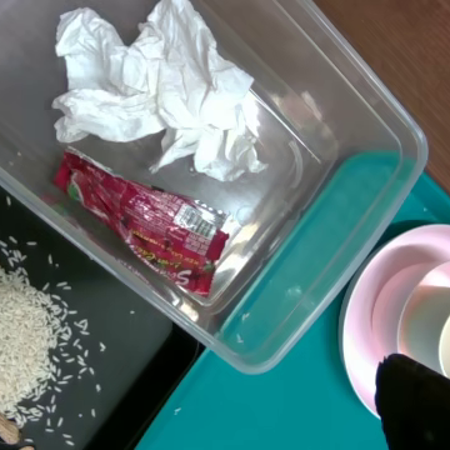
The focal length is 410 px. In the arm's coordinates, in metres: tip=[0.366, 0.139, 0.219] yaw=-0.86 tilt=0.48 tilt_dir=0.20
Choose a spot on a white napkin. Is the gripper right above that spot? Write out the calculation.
White napkin: at (151, 86)
Where the gripper would land: (125, 278)
Offset right in the picture ≈ 0.021 m
Offset up in the picture ≈ 0.116 m
Picture right, in the arm's axes = (cos(yaw), sin(yaw)) = (cos(-0.86), sin(-0.86)) = (0.652, -0.758)
Picture up, in the arm's axes = (-sin(yaw), cos(yaw)) = (0.758, 0.652)
Move = offset right × picture right + offset up × picture up = 0.021 × (0.652, -0.758) + 0.116 × (0.758, 0.652) = (0.102, 0.060) m
New position = tip + move = (0.366, 0.139) + (0.102, 0.060) = (0.468, 0.199) m
Length of the move = √(0.102² + 0.060²) = 0.118 m
Lined up (within 0.02 m)? 0.118 ≥ 0.02, so no
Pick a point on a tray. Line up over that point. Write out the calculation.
Tray: at (290, 408)
Where the gripper would land: (125, 278)
Offset right in the picture ≈ 0.154 m
Offset up in the picture ≈ -0.137 m
Picture right, in the arm's axes = (cos(yaw), sin(yaw)) = (cos(-0.86), sin(-0.86)) = (0.652, -0.758)
Picture up, in the arm's axes = (-sin(yaw), cos(yaw)) = (0.758, 0.652)
Move = offset right × picture right + offset up × picture up = 0.154 × (0.652, -0.758) + (-0.137) × (0.758, 0.652) = (-0.003, -0.206) m
New position = tip + move = (0.366, 0.139) + (-0.003, -0.206) = (0.363, -0.067) m
Length of the move = √((-0.003)² + (-0.206)²) = 0.206 m
Lined up already (within 0.02 m)? 0.206 ≥ 0.02, so no
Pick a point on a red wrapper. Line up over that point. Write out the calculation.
Red wrapper: at (165, 225)
Where the gripper would land: (125, 278)
Offset right in the picture ≈ 0.037 m
Offset up in the picture ≈ 0.025 m
Picture right, in the arm's axes = (cos(yaw), sin(yaw)) = (cos(-0.86), sin(-0.86)) = (0.652, -0.758)
Picture up, in the arm's axes = (-sin(yaw), cos(yaw)) = (0.758, 0.652)
Move = offset right × picture right + offset up × picture up = 0.037 × (0.652, -0.758) + 0.025 × (0.758, 0.652) = (0.043, -0.012) m
New position = tip + move = (0.366, 0.139) + (0.043, -0.012) = (0.409, 0.127) m
Length of the move = √(0.043² + (-0.012)²) = 0.045 m
Lined up already (within 0.02 m)? 0.045 ≥ 0.02, so no
